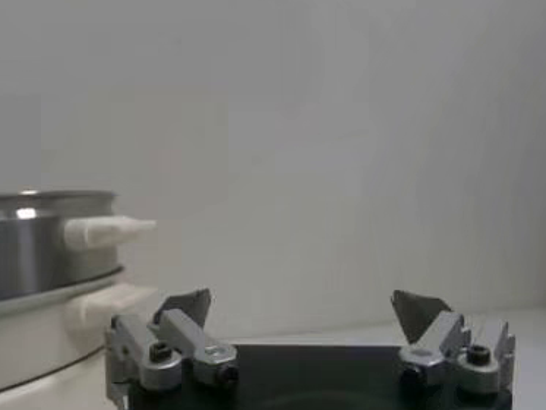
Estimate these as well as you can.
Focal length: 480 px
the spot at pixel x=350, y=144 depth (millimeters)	726
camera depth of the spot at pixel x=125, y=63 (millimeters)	745
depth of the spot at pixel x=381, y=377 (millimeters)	151
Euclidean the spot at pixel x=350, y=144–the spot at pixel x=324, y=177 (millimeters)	65
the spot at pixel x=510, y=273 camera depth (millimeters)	716
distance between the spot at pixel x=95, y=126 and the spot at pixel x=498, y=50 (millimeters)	632
